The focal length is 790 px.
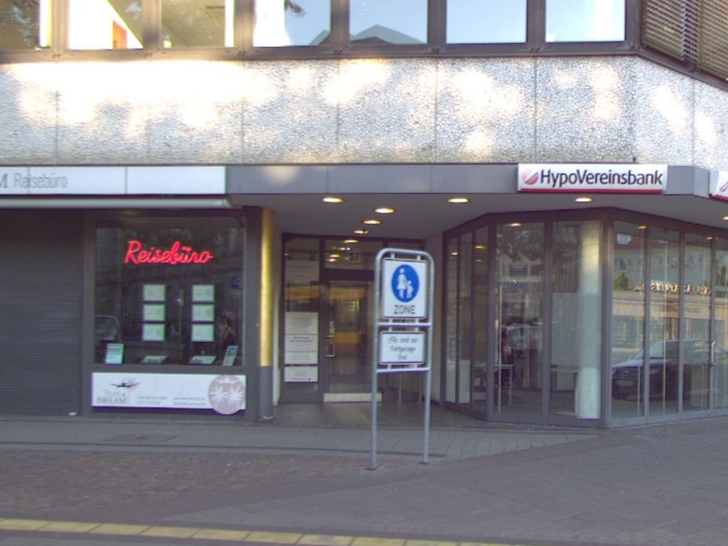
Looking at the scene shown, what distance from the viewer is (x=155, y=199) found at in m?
10.8

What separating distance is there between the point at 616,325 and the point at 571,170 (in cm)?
257

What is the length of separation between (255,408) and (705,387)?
7.51m

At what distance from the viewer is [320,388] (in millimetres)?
14684

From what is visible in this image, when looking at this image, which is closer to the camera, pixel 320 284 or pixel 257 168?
pixel 257 168

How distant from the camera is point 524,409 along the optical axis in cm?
1271

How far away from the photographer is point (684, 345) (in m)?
11.8

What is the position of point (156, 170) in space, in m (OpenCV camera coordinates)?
(-2.67, -1.26, 10.71)

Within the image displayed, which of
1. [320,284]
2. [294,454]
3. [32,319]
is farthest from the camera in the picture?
[320,284]

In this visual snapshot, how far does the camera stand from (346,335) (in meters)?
23.1

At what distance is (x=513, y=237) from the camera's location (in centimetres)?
1504

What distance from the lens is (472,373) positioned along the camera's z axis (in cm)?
1402

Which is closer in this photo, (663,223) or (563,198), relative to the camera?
(563,198)

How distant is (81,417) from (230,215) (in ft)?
11.7

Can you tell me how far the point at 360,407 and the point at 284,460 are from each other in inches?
195

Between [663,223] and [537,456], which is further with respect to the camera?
[663,223]

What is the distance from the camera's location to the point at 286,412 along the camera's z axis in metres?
12.3

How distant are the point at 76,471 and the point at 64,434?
2783 mm

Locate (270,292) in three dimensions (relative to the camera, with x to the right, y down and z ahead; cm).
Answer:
(-158, 33, 1386)

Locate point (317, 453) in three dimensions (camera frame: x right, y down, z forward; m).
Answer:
(-0.49, 1.90, 8.56)

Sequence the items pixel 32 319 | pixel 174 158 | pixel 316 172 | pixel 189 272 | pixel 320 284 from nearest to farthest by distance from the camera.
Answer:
1. pixel 316 172
2. pixel 174 158
3. pixel 32 319
4. pixel 320 284
5. pixel 189 272

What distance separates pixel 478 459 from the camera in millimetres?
8497

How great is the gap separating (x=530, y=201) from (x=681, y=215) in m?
2.70
